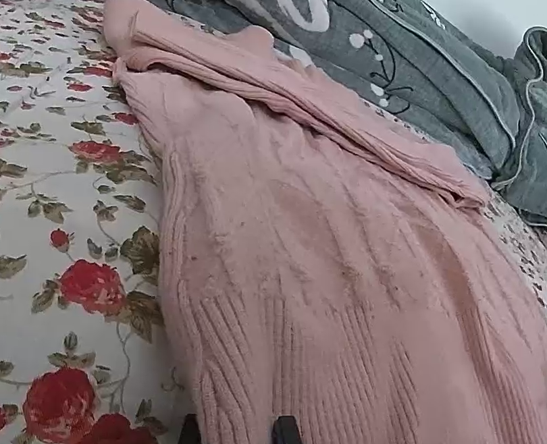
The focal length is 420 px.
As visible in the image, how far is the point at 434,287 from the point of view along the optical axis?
204 millimetres

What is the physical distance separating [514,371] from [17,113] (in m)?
0.276

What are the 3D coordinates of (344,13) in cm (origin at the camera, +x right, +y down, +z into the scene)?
(9.9, -29.1, 51.5)

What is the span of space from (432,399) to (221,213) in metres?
0.111

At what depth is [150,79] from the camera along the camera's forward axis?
232mm

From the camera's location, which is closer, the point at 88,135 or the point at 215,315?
the point at 215,315

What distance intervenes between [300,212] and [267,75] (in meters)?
0.154

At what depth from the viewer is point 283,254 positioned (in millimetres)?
157

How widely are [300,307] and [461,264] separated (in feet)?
0.428

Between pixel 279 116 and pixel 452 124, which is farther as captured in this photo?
pixel 452 124

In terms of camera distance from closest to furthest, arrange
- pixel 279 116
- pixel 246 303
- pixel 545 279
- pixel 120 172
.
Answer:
pixel 246 303 < pixel 120 172 < pixel 279 116 < pixel 545 279

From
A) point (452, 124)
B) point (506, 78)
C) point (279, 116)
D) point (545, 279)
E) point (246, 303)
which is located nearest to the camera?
point (246, 303)

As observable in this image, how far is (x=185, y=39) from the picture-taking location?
0.279 metres

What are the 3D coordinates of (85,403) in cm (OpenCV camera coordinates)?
(-4.9, 4.6, 9.3)

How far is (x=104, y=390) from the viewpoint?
0.319 feet

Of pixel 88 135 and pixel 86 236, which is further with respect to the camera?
pixel 88 135

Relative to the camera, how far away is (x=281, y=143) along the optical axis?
24.4cm

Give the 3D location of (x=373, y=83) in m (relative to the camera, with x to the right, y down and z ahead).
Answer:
(0.144, -0.206, 0.571)

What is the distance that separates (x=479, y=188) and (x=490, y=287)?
0.573 ft

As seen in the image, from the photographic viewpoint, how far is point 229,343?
0.357ft

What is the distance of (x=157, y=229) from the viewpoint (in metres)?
0.146

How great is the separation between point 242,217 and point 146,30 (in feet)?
0.621

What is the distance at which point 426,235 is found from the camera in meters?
0.241
